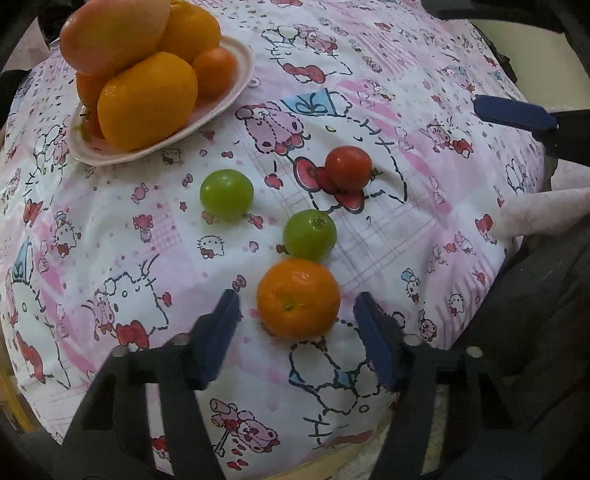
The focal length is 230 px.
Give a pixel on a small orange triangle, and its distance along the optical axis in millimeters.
I can't answer that: there isn't a small orange triangle in the photo.
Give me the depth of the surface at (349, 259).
Around 147 millimetres.
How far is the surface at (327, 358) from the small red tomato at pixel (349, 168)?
Looks like 123 millimetres.
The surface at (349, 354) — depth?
Depth: 123 millimetres.
